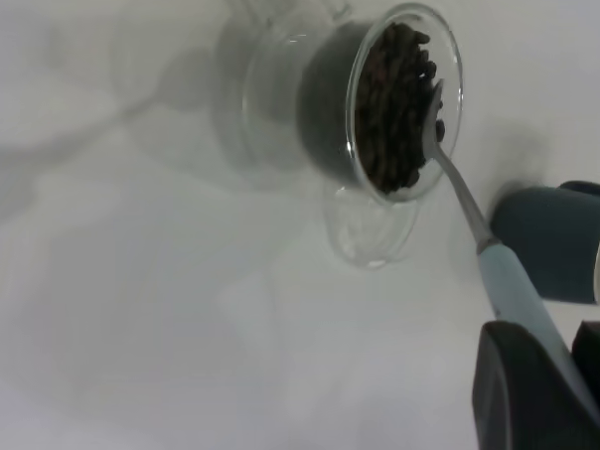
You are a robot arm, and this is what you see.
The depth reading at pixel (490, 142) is 50.3 centimetres.
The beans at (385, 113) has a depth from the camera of 27.4 centimetres.
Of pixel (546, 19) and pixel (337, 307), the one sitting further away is pixel (546, 19).
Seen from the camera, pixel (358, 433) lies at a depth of 43.6 centimetres.
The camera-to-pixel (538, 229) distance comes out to 48.1 centimetres.
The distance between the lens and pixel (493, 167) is 51.2 centimetres.
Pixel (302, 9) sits 33.1 centimetres from the camera.
